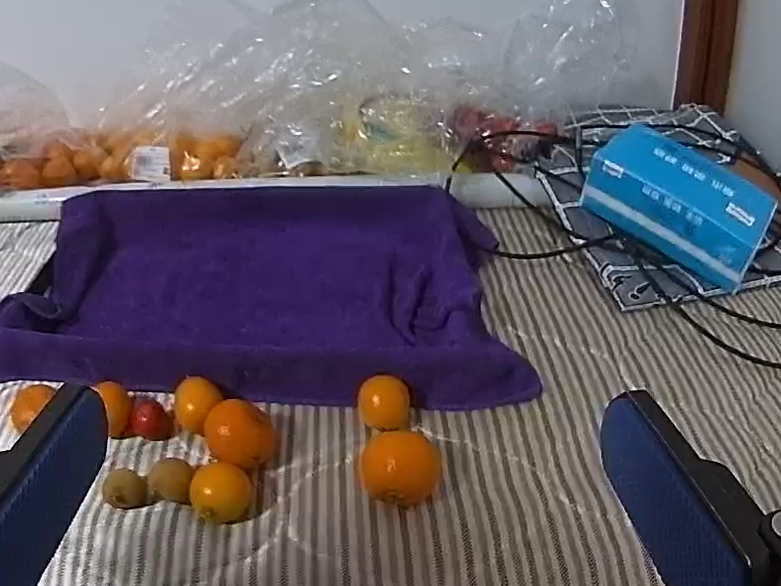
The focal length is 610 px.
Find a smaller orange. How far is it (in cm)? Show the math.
Pixel: (239, 433)
Opposite edges: (204, 420), (274, 445)
Apparent span = sqrt((274 - 204)^2 + (445 - 420)^2) = 74 px
True span: about 4.2 cm
Depth = focal length * true span / apparent span = 610 * 4.2 / 74 = 34.6 cm
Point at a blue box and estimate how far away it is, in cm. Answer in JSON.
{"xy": [658, 191], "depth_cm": 43.8}
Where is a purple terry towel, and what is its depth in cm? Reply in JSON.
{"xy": [272, 294], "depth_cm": 46.9}
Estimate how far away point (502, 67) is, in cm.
59.5
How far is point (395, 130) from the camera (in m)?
0.56
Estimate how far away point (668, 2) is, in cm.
65.3
